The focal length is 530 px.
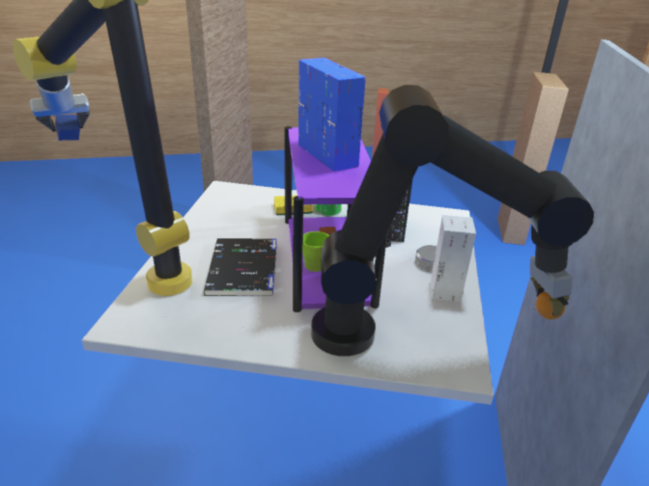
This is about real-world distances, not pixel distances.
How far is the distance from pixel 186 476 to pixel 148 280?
835mm

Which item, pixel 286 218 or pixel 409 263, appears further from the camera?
pixel 286 218

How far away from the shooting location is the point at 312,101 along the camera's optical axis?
1.16 metres

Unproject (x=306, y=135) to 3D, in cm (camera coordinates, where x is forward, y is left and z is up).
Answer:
(122.4, 4.0, 24.9)

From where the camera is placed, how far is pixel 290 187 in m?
1.46

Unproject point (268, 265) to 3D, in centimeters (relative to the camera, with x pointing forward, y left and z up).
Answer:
(131.1, 13.5, -5.6)

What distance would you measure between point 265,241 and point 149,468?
2.967 ft

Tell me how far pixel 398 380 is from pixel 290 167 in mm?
664

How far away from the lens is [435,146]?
836mm

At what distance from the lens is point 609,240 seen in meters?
1.12

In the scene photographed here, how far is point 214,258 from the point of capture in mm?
1328

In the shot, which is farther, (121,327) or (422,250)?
(422,250)

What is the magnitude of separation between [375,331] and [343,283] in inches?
6.84

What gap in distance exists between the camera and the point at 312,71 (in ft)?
3.71

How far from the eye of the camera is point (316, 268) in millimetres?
1288

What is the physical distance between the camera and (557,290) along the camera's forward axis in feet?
3.29

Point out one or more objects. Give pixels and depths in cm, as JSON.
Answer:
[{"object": "cup", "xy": [311, 252], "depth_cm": 125.6}, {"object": "box", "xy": [452, 257], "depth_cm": 117.2}, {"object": "cube", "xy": [67, 127], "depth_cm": 128.9}, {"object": "book", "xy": [241, 267], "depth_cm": 130.0}]
